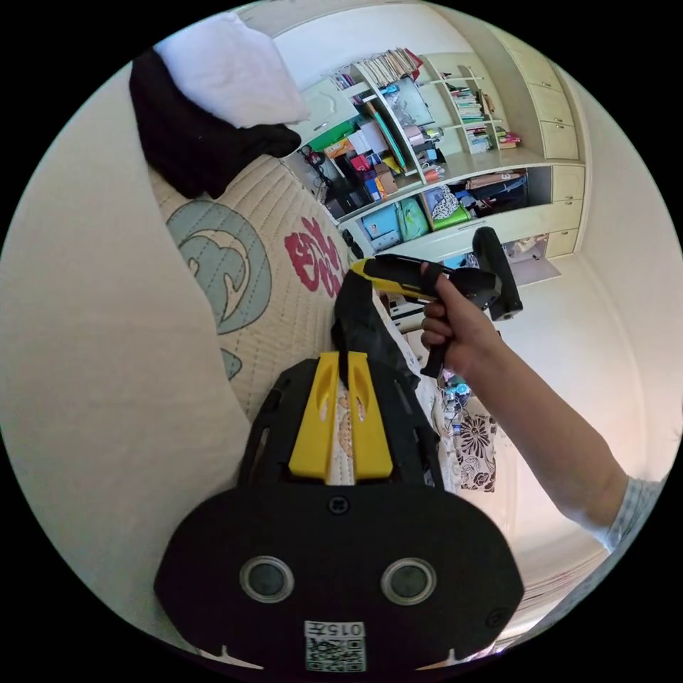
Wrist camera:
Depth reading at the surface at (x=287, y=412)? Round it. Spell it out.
three inches
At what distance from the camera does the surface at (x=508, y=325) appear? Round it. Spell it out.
sixty-seven inches
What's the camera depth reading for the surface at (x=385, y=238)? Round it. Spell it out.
seventy-one inches
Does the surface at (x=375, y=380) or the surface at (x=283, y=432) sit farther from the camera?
the surface at (x=375, y=380)
